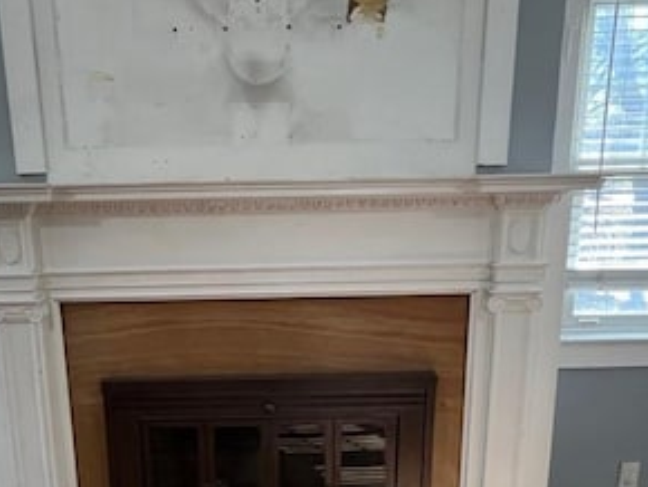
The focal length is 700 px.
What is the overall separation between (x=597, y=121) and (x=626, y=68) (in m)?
0.19

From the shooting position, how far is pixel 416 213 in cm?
203

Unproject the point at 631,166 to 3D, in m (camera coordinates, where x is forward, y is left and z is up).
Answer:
(2.57, -1.05, 0.25)

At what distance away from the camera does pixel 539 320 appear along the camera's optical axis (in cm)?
214

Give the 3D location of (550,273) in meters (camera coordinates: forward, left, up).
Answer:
(2.20, -0.68, -0.10)

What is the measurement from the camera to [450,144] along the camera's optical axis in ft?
6.57

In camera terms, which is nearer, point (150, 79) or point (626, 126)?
point (150, 79)

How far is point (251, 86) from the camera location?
1.93 m

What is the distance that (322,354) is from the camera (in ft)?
6.87

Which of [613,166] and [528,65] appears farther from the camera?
[613,166]

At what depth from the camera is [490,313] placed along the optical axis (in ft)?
6.82

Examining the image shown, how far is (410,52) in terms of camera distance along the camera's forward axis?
1961 mm

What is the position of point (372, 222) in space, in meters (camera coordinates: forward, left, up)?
(2.03, -0.13, 0.05)

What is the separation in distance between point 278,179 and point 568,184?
0.77m

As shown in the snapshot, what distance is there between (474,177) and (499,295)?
0.35 metres

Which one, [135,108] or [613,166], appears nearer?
[135,108]

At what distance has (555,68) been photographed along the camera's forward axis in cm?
202

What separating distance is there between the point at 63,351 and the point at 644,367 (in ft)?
6.75

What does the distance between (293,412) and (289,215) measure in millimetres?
587

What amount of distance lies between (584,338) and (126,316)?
1644mm

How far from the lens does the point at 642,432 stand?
2697mm
